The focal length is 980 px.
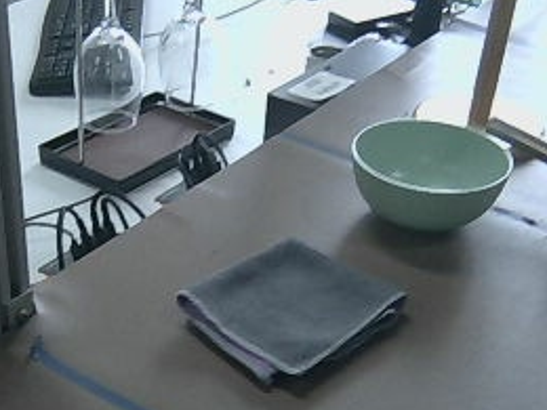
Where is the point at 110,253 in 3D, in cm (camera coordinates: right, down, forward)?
(-13.1, 3.9, 78.2)

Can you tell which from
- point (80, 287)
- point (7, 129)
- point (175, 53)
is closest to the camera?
point (7, 129)

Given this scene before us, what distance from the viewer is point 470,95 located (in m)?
1.097

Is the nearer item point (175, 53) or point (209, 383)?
point (209, 383)

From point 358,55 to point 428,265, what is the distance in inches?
20.47

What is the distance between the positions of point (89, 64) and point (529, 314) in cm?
57.8

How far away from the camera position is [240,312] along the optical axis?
0.699 metres

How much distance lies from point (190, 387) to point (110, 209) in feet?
1.259

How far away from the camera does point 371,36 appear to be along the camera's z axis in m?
1.455

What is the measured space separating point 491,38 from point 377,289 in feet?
1.140

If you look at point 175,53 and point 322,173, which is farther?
point 175,53

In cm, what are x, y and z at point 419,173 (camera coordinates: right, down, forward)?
(13.0, -2.7, 89.0)

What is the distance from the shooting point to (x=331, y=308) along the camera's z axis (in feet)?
2.334

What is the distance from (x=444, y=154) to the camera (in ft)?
2.920

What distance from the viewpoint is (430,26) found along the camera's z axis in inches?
57.23

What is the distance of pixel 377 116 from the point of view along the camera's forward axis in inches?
41.10

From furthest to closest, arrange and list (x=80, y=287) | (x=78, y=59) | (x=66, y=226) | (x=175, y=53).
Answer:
(x=175, y=53)
(x=78, y=59)
(x=66, y=226)
(x=80, y=287)

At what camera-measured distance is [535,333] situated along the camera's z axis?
0.730m

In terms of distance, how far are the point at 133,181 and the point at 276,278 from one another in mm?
356

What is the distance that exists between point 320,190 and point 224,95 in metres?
0.423

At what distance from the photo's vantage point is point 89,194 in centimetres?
103.9

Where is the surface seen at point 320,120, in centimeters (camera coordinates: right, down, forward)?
(4.8, -8.5, 102.6)

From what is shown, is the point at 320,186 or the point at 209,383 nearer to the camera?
the point at 209,383
